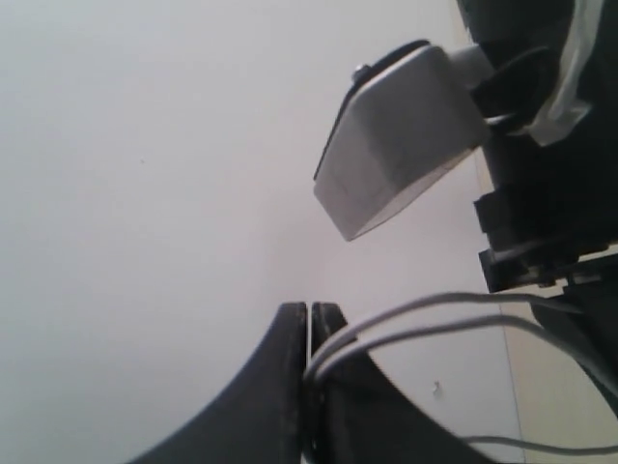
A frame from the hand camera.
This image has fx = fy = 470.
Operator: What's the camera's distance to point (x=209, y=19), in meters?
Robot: Estimated at 0.745 m.
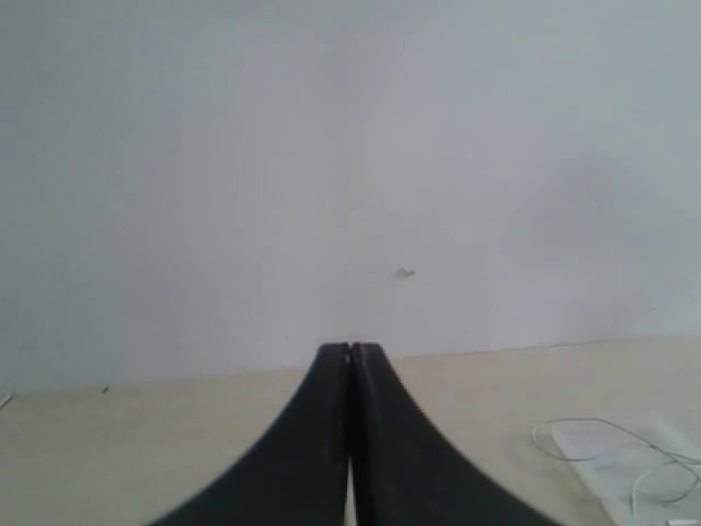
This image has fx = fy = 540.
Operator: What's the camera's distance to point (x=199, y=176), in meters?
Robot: Estimated at 0.632 m.
